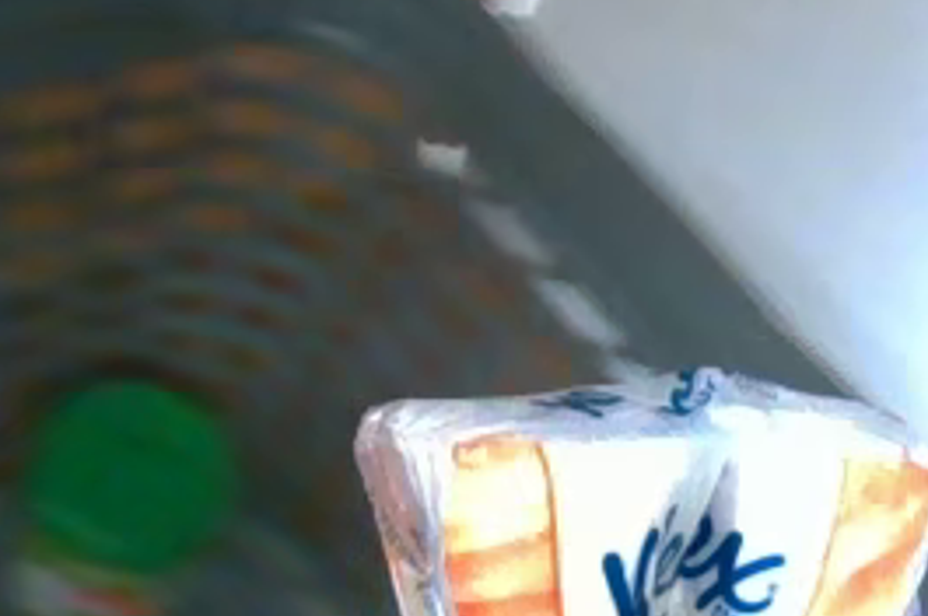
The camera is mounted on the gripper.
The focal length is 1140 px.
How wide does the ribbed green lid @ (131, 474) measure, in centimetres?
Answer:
6.8
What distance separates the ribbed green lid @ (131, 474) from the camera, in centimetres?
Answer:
39.7
